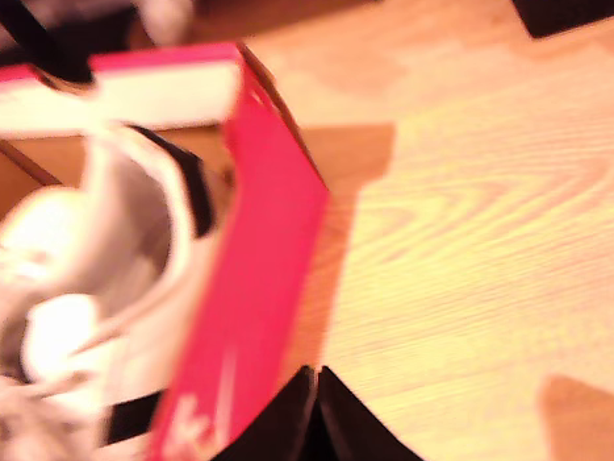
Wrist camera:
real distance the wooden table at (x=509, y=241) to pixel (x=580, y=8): 14 cm
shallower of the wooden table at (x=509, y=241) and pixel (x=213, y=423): Pixel (x=213, y=423)
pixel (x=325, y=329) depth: 30 cm
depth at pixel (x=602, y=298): 25 cm
